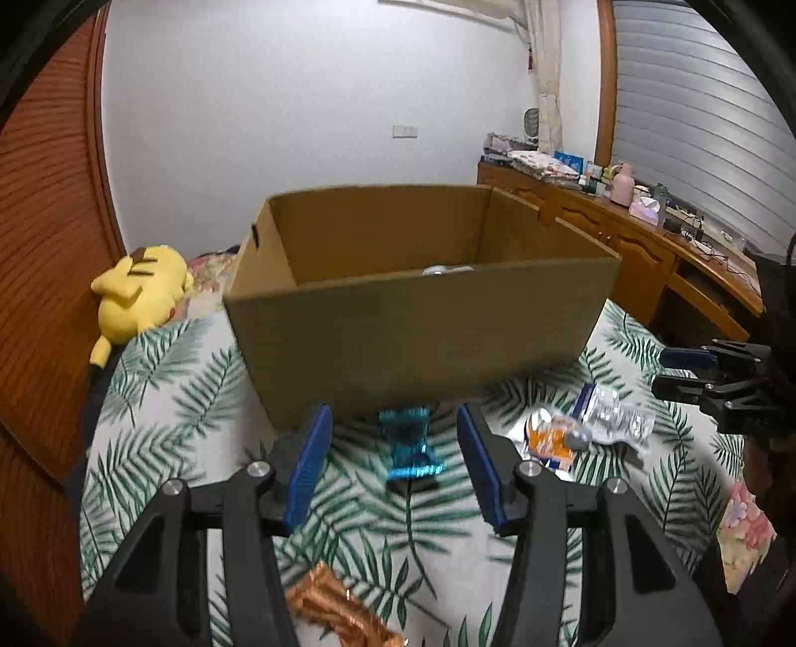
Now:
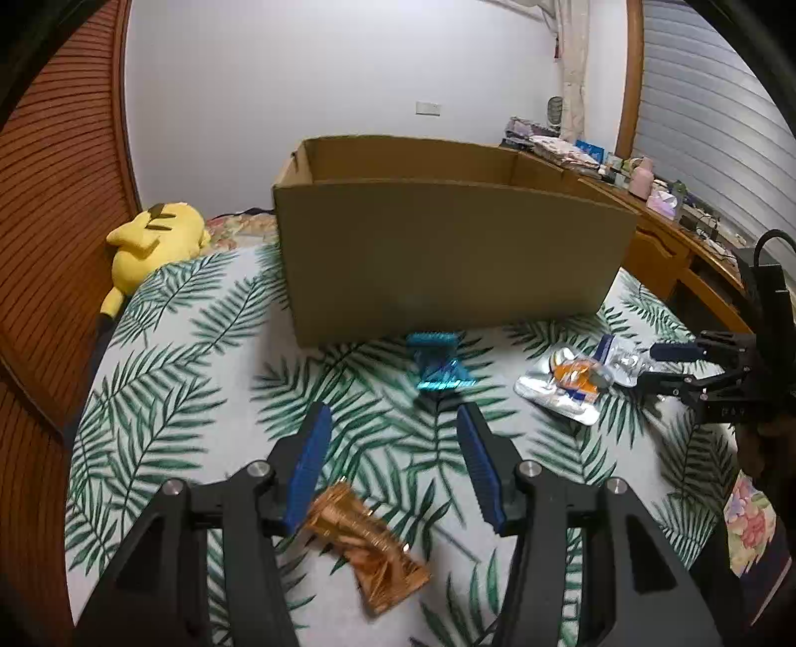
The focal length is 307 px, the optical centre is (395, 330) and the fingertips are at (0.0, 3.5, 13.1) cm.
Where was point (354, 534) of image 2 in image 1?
[334, 613]
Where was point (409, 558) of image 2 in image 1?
[385, 628]
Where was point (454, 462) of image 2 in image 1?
[425, 542]
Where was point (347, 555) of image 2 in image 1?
[331, 625]
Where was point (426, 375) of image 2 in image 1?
[397, 457]
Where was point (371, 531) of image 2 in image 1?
[349, 610]
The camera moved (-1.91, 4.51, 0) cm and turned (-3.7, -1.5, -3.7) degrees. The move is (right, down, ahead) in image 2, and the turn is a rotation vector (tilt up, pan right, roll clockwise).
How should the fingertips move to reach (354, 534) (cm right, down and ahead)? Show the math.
Same point in image 1: (334, 613)
Lens distortion: too large to triangulate
Estimated depth ≈ 11.6 cm
Right of the camera ≈ -1.9 cm
Down from the camera ≈ 9.3 cm
From the fingertips = (right, down, depth) − fingertips = (-1.9, 9.3, 11.6) − (0.0, 3.5, 13.1) = (-1.9, 5.8, -1.5) cm
If I closed now, would that point be between the fingertips? no
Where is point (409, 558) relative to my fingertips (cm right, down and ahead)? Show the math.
Same point in image 1: (385, 628)
Lens distortion: too large to triangulate
Estimated depth ≈ 11.6 cm
Right of the camera ≈ 0.6 cm
Down from the camera ≈ 10.8 cm
From the fingertips = (right, down, depth) − fingertips = (0.6, 10.8, 11.6) − (0.0, 3.5, 13.1) = (0.6, 7.3, -1.5) cm
If I closed now, would that point be between the fingertips? no
